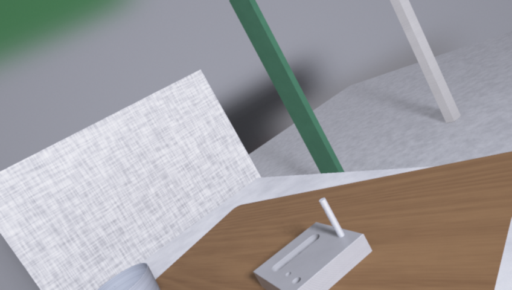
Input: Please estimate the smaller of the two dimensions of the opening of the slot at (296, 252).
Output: 19 millimetres
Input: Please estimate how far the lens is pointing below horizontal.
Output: 9 degrees
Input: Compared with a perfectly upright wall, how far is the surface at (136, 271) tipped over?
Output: 4 degrees
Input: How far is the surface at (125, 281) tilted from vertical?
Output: 5 degrees
